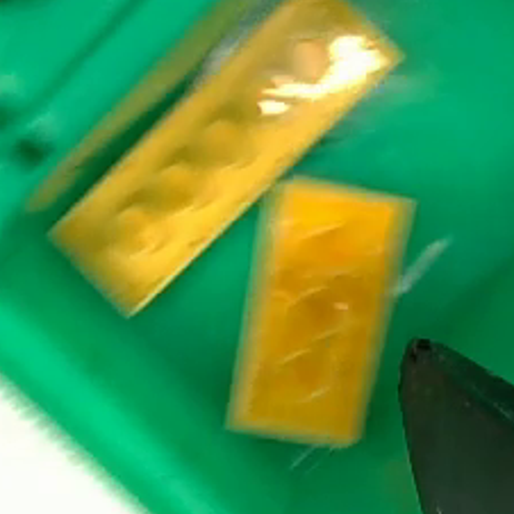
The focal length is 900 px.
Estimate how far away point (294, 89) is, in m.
0.228
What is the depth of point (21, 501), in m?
0.258
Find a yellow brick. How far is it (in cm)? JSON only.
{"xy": [333, 239], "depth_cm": 22.1}
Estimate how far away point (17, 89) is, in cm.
16.9
